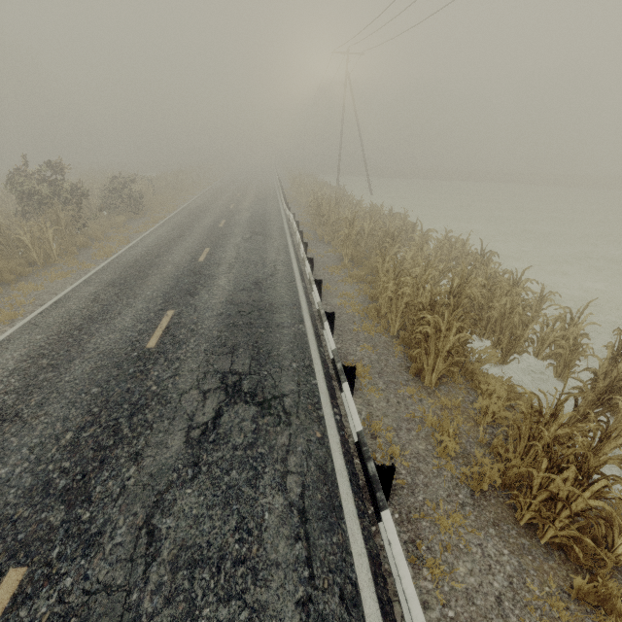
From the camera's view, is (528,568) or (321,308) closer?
(528,568)

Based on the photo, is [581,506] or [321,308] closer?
[581,506]

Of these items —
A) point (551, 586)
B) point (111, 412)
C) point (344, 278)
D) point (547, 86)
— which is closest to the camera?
point (551, 586)

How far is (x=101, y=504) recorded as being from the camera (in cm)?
388

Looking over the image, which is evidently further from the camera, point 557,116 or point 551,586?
point 557,116

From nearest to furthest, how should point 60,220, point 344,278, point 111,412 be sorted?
point 111,412
point 344,278
point 60,220

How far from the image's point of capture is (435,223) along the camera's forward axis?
23.9 metres

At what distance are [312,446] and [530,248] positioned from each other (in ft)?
63.8

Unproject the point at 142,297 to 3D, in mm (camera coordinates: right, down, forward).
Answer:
(-4922, -383, 9078)

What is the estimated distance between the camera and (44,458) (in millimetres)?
4422

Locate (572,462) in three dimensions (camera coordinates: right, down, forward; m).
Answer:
(2.95, 1.70, 3.50)

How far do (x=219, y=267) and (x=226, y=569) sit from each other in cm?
951

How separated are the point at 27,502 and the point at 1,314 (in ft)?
23.8

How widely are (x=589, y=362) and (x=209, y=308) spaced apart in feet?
33.3

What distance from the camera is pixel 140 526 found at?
3676 mm

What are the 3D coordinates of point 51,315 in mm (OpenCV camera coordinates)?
(-6870, 116, 8219)

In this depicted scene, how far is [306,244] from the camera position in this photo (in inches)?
491

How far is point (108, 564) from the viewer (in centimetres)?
334

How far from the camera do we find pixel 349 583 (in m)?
3.32

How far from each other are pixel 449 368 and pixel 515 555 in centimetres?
341
